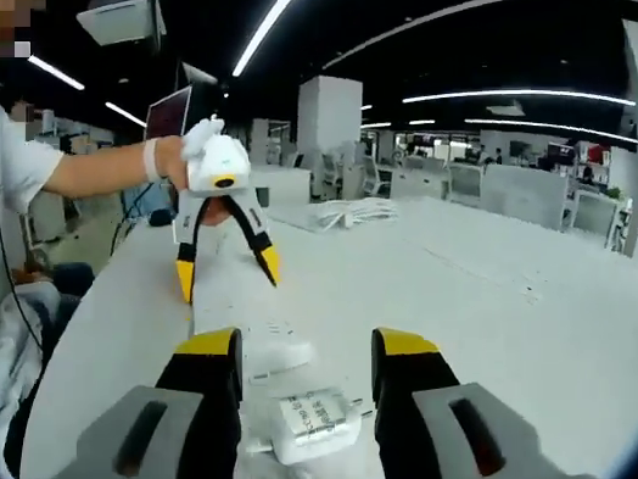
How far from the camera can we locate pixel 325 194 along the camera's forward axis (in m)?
4.416

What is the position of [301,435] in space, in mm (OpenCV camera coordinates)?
(-8, 104, 107)

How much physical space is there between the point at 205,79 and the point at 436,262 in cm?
219.9

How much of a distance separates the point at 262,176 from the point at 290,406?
2.218m

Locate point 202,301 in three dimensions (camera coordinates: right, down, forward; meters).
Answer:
(-0.122, 0.068, 0.248)

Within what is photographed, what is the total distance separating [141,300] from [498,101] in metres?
5.663

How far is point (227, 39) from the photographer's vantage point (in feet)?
9.562

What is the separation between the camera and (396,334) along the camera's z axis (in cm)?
10.0

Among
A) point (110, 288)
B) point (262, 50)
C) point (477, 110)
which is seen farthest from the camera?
point (477, 110)

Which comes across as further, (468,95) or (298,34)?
(468,95)

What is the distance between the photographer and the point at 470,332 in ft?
0.755

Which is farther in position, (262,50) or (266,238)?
(262,50)

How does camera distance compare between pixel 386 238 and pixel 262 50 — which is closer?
pixel 386 238

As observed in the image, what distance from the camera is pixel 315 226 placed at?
614 mm

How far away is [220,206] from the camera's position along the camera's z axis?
334 millimetres

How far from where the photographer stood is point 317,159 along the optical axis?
440.8cm

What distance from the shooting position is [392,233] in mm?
573

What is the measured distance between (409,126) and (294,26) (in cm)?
325.1

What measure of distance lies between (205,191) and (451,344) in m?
0.319

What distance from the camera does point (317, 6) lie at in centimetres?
226.0

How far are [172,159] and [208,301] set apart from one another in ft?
0.696

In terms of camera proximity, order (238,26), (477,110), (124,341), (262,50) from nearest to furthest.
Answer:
(124,341) < (238,26) < (262,50) < (477,110)

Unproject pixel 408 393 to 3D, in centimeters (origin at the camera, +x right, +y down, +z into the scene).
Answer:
(2.8, 4.8, 6.6)
